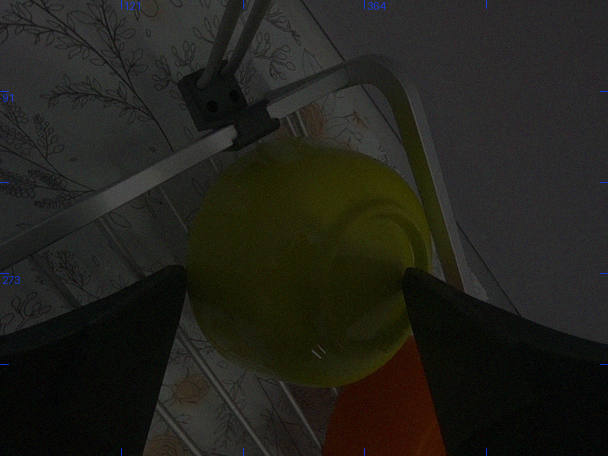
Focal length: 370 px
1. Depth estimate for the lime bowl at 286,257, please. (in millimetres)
121 mm
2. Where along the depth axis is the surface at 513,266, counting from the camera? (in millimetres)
365 mm
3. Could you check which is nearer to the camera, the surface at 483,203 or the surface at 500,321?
the surface at 500,321
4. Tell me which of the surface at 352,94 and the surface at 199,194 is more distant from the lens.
the surface at 352,94
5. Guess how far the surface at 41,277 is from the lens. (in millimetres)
158 mm
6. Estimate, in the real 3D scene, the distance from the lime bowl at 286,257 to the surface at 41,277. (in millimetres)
113 mm
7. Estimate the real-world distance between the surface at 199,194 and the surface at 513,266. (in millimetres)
320 mm
